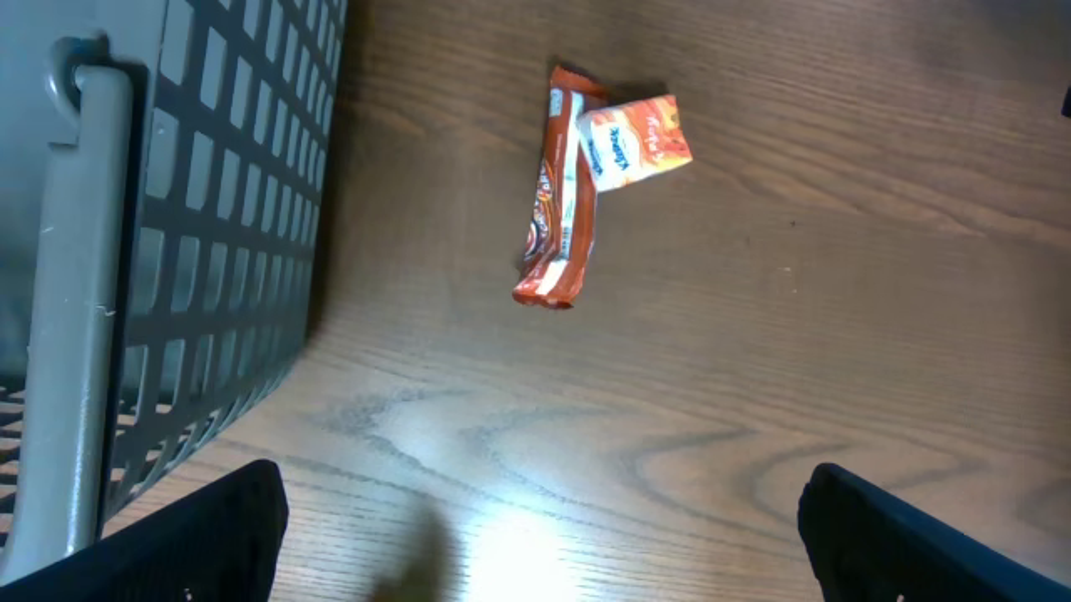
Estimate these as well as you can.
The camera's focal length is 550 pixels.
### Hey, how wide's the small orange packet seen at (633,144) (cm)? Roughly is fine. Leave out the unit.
5

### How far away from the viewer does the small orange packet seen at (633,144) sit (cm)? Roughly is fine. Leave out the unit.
36

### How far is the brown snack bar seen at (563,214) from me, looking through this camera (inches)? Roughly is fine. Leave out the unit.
15

